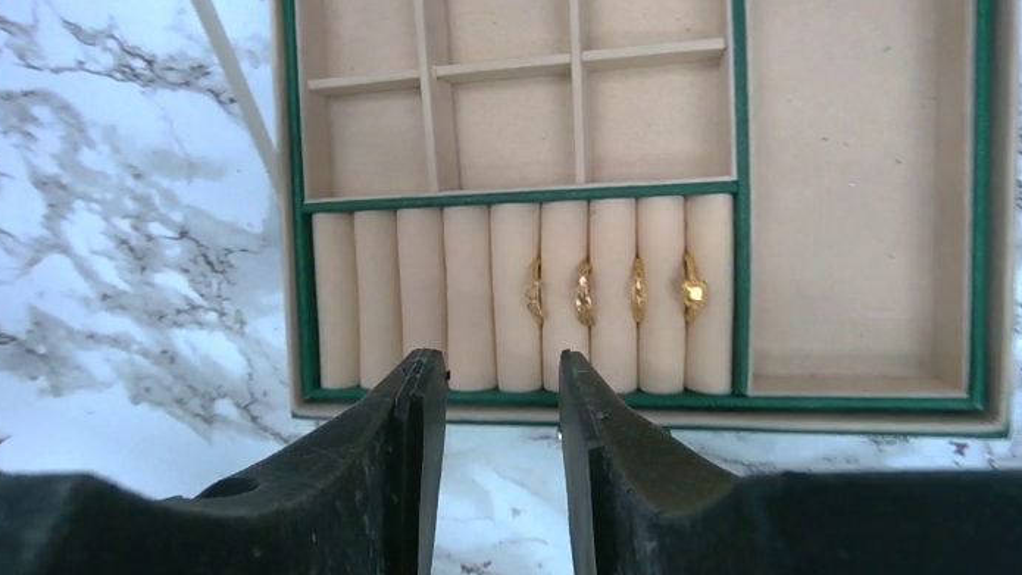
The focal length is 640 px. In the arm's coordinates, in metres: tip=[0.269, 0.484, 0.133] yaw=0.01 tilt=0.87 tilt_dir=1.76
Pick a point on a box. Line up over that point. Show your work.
Box: pixel (621, 119)
Going straight down, the gripper lands at: (546, 338)
Offset right in the picture: about 0.025 m
Offset up in the picture: about 0.073 m
Picture right, in the arm's axes = (cos(yaw), sin(yaw)) = (cos(0.01), sin(0.01)) = (1.000, 0.010)
Picture up, in the arm's axes = (-sin(yaw), cos(yaw)) = (-0.010, 1.000)
Move = offset right * picture right + offset up * picture up = 0.025 * (1.000, 0.010) + 0.073 * (-0.010, 1.000) = (0.024, 0.073) m
Goal = tip + move = (0.269, 0.484) + (0.024, 0.073) = (0.293, 0.557) m
Length of the move = sqrt(0.024^2 + 0.073^2) = 0.077 m
Already lined up (within 0.02 m)? 0.077 >= 0.02, so no
